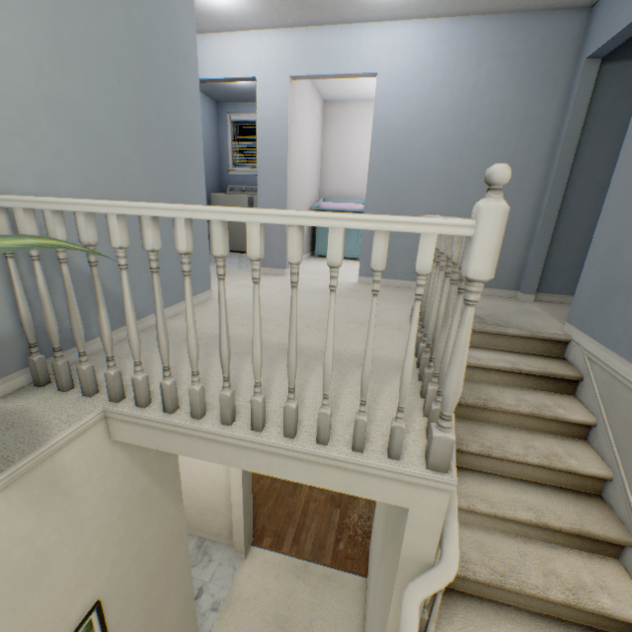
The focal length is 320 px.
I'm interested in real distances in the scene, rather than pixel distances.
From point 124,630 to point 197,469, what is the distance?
1584 millimetres

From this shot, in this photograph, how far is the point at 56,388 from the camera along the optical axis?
4.66ft

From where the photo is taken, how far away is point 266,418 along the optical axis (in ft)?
4.24

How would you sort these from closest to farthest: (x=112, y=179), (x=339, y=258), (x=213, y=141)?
(x=339, y=258)
(x=112, y=179)
(x=213, y=141)

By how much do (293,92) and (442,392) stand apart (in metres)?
4.14

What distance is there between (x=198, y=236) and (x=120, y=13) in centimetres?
132

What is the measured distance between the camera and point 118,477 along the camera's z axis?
1.45 metres

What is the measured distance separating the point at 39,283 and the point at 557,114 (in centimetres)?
406

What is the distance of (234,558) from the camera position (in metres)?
3.29

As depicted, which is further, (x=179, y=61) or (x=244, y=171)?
(x=244, y=171)

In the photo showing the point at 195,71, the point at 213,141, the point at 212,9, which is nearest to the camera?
the point at 195,71

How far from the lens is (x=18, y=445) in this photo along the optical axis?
1087 mm

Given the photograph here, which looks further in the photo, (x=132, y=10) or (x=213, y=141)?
(x=213, y=141)

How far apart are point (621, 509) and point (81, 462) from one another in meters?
2.67

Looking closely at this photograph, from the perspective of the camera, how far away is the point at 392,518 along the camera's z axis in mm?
1602

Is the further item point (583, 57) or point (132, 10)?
point (583, 57)

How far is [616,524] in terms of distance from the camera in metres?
1.70

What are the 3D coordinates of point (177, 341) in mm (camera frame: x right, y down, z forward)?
(-861, 156, 1960)

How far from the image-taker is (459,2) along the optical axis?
264 centimetres

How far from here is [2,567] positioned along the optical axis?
3.32ft

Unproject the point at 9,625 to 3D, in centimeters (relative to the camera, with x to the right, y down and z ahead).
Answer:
(-102, 103, 105)

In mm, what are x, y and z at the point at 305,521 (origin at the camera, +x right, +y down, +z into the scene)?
(-122, 2422, 3717)

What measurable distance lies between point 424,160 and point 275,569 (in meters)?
4.44
